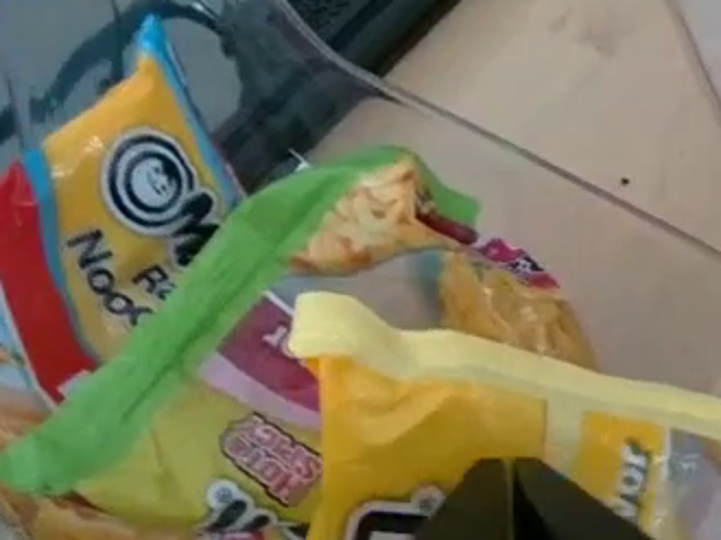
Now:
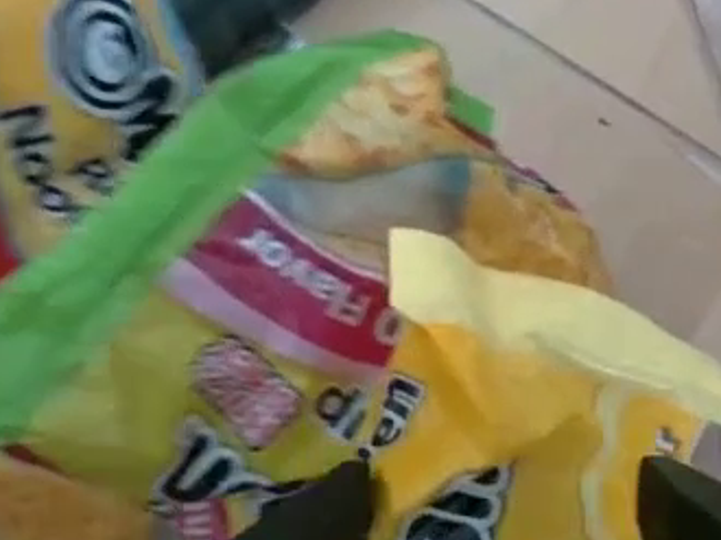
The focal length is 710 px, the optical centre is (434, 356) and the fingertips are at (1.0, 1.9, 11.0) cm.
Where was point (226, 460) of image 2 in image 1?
[263, 516]
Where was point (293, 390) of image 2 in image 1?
[316, 455]
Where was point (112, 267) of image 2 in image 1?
[160, 362]
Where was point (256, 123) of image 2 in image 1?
[272, 234]
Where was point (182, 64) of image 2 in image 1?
[219, 183]
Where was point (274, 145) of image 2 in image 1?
[287, 251]
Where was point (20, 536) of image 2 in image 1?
out of view
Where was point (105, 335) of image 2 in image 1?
[155, 415]
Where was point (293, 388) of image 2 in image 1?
[316, 453]
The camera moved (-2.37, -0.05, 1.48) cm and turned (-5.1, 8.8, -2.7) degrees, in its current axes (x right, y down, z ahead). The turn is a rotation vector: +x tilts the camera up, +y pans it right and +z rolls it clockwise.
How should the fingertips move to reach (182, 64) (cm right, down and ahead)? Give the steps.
Match in image 1: (219, 183)
Lens distortion: small
With the camera's turn undone = (219, 183) rotated by (5.1, -8.8, 2.7) degrees = (96, 87)
Disparity in x = 96 − 182 = -86 px
Pixels from centre = 96 − 434 = -338 px
Depth = (focal length × move right − pixels from centre × move ahead) ÷ disparity = (710 × (-2.37) − (-338) × 1.48) ÷ (-86) = (-1682.7 − (-500.24)) ÷ (-86) = -1182.46 ÷ (-86) = 13.7 cm
Right of the camera = (x − centre x) × depth ÷ focal length = (182 − 434) × 13.7 ÷ 710 = -4.9 cm
Down from the camera = (y − centre y) × depth ÷ focal length = (64 − 356) × 13.7 ÷ 710 = -5.6 cm
From the fingertips = (right, down, depth) − fingertips = (-4.9, -5.6, 13.7) − (1.0, 1.9, 11.0) = (-5.9, -7.5, 2.7) cm
Between the fingers? no
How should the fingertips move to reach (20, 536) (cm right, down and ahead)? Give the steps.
Match in image 1: out of view, so can't triangulate
Depth ≈ 12.1 cm
Right of the camera = (x − centre x) × depth ÷ focal length = (20 − 434) × 12.1 ÷ 710 = -7.1 cm
Down from the camera = (y − centre y) × depth ÷ focal length = (536 − 356) × 12.1 ÷ 710 = 3.1 cm
From the fingertips = (right, down, depth) − fingertips = (-7.1, 3.1, 12.1) − (1.0, 1.9, 11.0) = (-8.1, 1.2, 1.1) cm
Between the fingers? no
